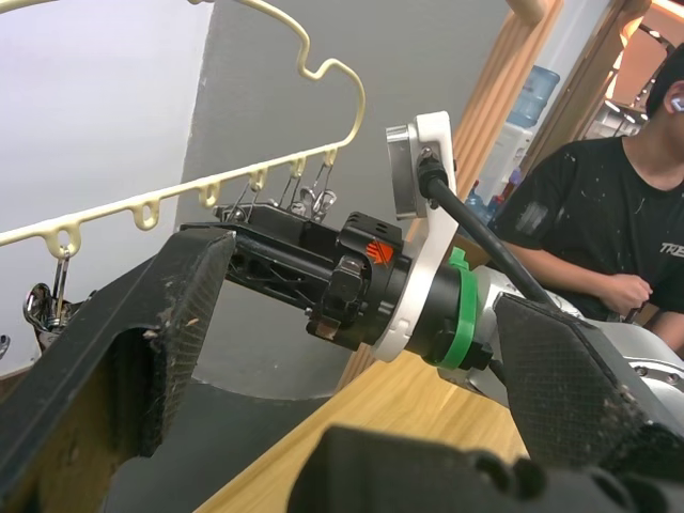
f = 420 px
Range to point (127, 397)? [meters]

~0.066 m

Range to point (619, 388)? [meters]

~0.067 m

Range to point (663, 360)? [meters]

~0.176 m

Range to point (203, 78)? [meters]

~0.954 m

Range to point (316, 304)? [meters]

~0.183 m

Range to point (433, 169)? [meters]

~0.158 m

